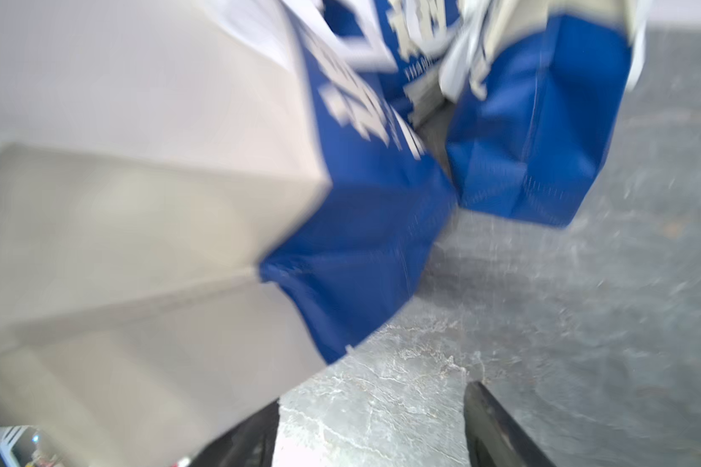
1. In which lateral direction, left or right, does the bag at (531,131) sit relative to the gripper? Reply in plain English.
Pretty sure it's right.
2. The bag at (531,131): still ahead of the fingertips after they advance 5 in in the direction they face? Reply YES or NO.
YES.
